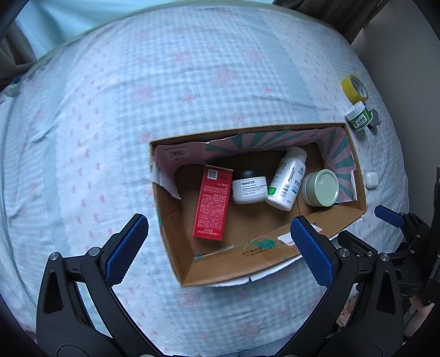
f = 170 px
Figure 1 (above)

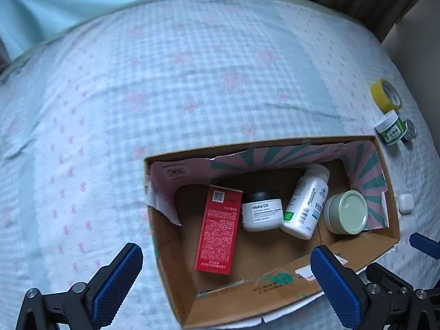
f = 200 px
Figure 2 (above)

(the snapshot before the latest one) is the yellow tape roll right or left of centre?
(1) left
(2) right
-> 2
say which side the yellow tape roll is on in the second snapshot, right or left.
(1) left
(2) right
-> 2
